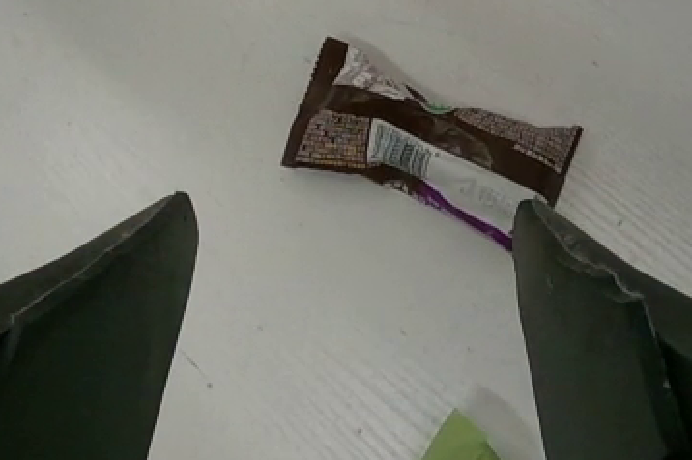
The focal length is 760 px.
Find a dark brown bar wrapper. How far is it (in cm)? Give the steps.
Position in the image: (468, 161)
Edges: (303, 100), (560, 193)
Span in pixels = sqrt((560 - 303)**2 + (193 - 100)**2) = 273 px
True span ~ 11.7 cm
Distance = focal length * true span / span in pixels = 760 * 11.7 / 273 = 32.6 cm
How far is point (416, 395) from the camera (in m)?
0.315
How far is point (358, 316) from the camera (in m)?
0.328
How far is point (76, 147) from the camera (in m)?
0.383
